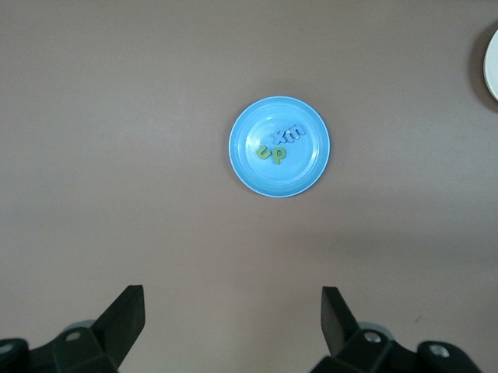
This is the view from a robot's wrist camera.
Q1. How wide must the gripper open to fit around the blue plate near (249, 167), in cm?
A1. 20.0 centimetres.

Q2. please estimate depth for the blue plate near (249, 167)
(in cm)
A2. 62.0 centimetres.

